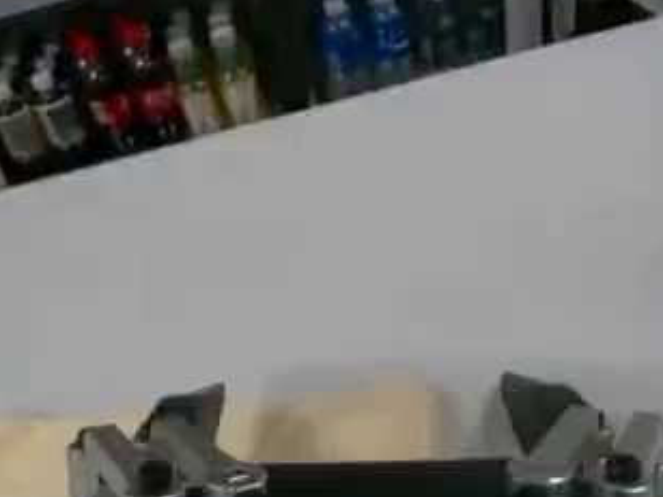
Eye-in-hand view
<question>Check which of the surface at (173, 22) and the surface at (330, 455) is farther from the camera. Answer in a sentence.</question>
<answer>The surface at (173, 22) is the more distant one.</answer>
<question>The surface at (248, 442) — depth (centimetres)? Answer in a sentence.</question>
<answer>Its depth is about 22.9 cm.</answer>
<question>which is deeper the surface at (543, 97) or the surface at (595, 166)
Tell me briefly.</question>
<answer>the surface at (543, 97)</answer>
